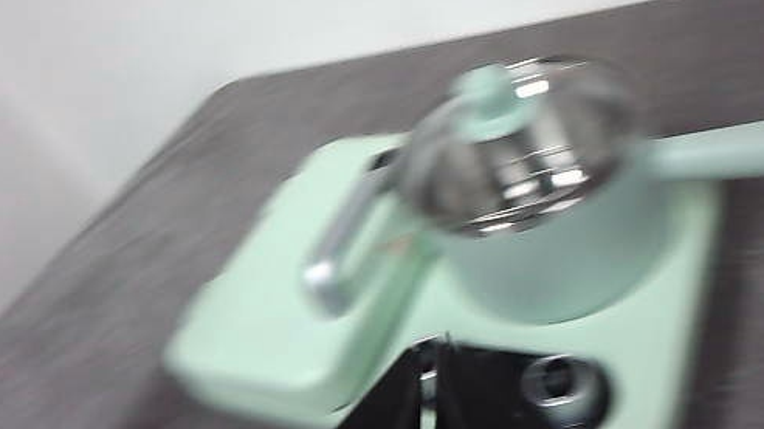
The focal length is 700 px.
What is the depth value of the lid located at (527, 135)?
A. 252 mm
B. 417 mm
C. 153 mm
B.
